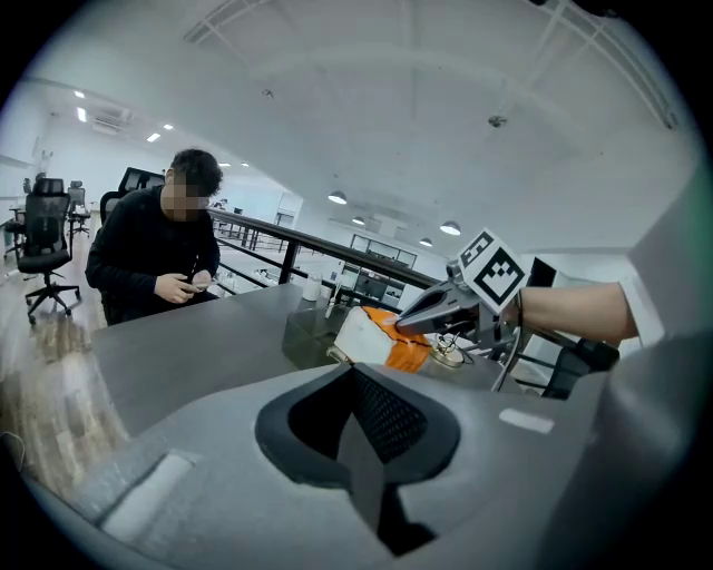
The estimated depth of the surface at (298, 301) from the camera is 0.67 m.
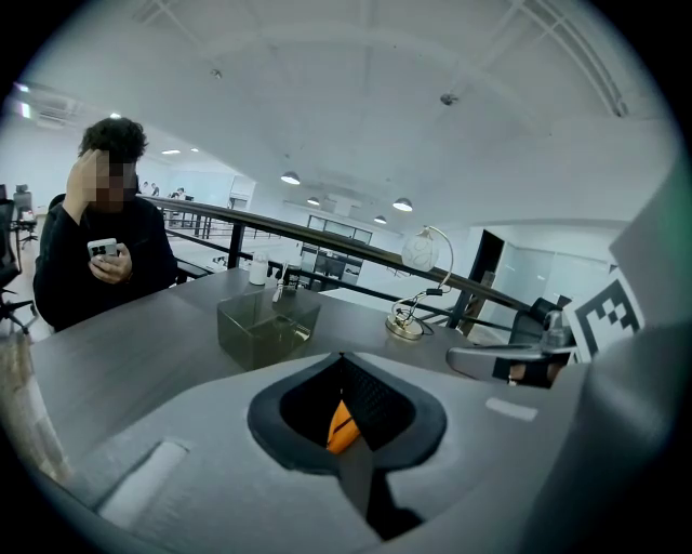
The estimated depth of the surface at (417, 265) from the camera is 0.51 m.
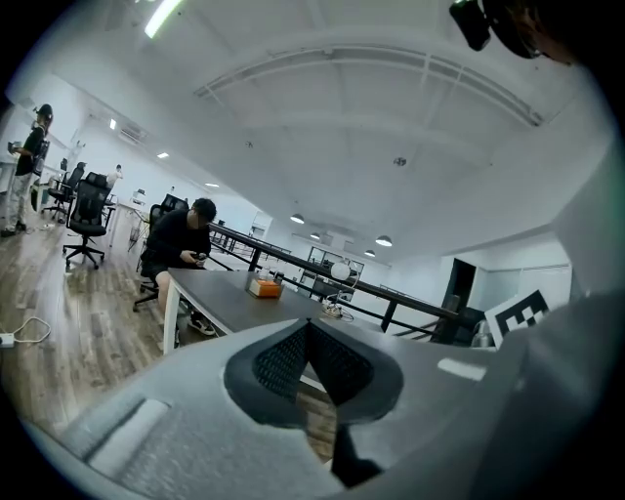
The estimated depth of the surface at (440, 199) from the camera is 2.81 m.
